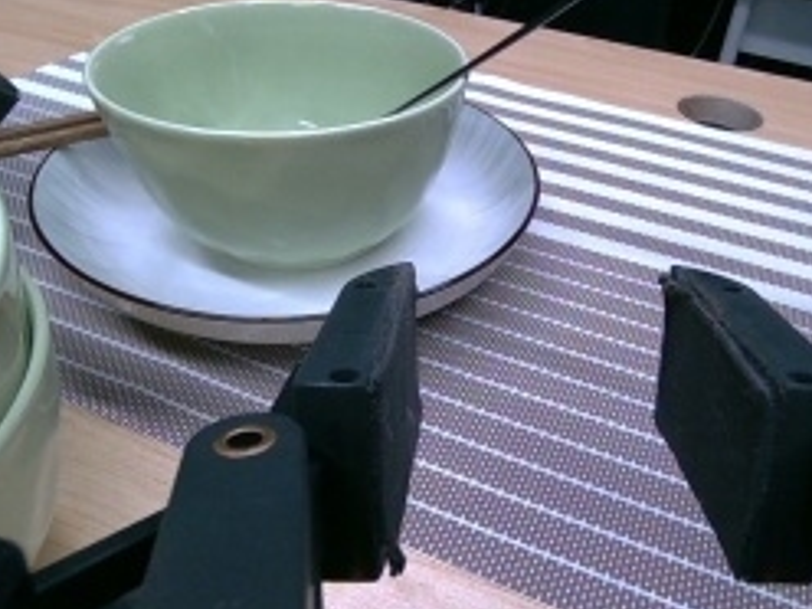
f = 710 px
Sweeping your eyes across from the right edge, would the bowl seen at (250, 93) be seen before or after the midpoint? After
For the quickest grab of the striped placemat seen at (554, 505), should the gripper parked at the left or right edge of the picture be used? Right
